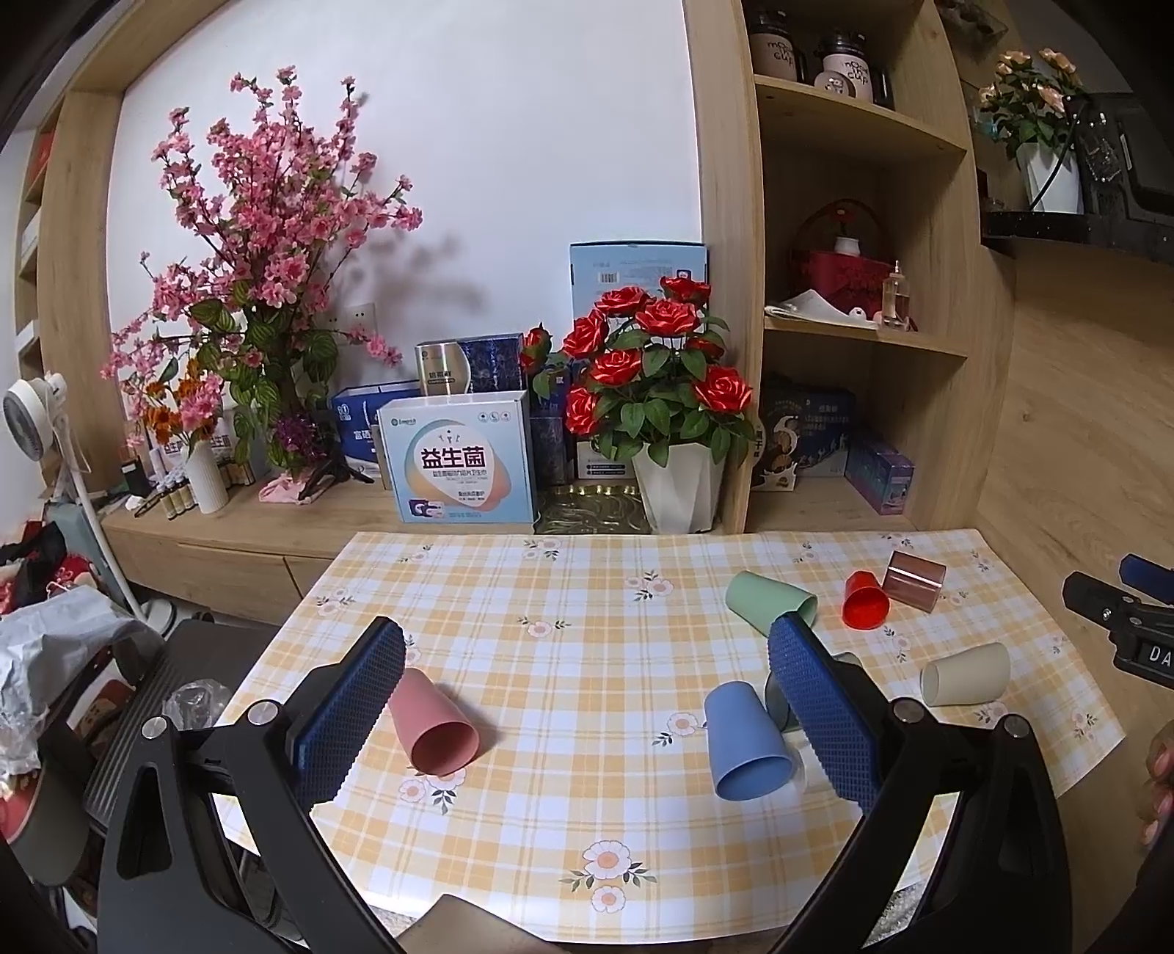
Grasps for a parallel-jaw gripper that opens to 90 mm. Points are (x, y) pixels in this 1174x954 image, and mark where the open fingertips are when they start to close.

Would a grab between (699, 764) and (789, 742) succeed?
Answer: Yes

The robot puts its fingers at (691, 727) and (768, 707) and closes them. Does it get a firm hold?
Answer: Yes

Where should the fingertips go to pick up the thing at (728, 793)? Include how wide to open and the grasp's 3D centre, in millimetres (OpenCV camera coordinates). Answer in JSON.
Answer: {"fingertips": [[695, 751], [779, 726]], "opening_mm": 88, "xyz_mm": [142, 230, 349]}

